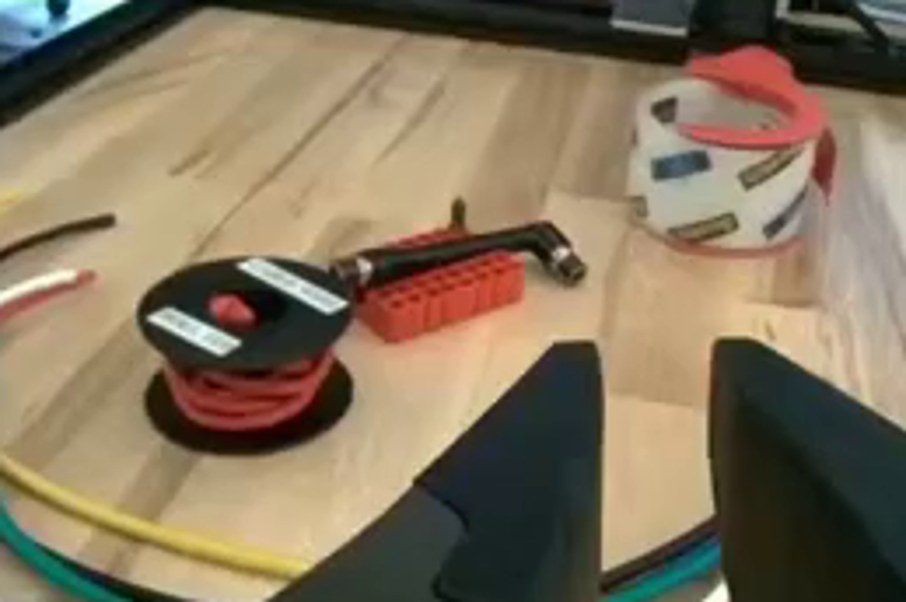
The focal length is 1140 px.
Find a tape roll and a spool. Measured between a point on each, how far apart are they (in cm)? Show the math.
Tape roll: pixel (729, 162), depth ≈ 48.2 cm
Spool: pixel (239, 316), depth ≈ 36.1 cm
Offset in the image plane ≈ 18.5 cm
Depth offset = 48.2 - 36.1 = 12.1 cm
Distance = sqrt(offset in the image plane^2 + depth offset^2) = sqrt(18.5^2 + 12.1^2) = 22.1 cm
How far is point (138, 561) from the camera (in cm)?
30.5
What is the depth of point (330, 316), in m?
0.364
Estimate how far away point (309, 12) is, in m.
0.771
